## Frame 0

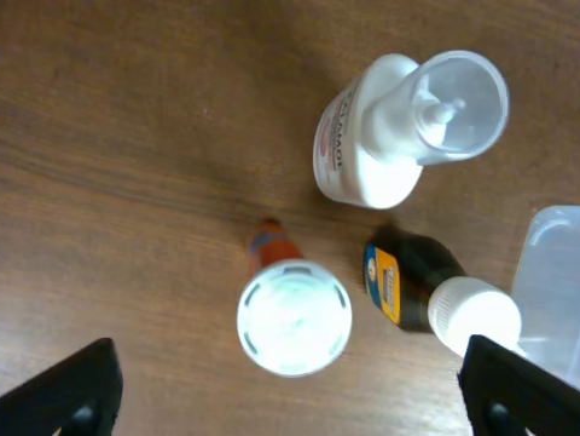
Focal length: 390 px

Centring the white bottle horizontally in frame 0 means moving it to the left.
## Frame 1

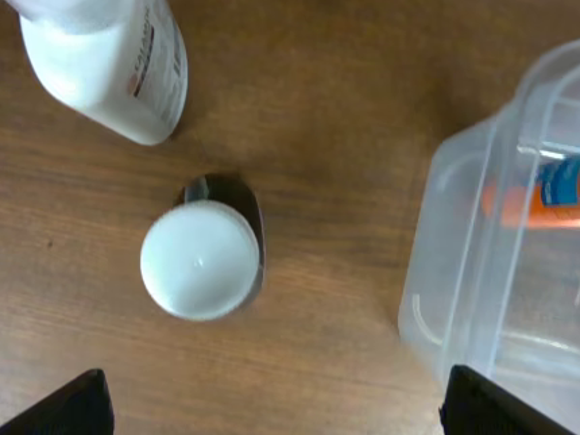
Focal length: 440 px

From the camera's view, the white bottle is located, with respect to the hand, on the left.
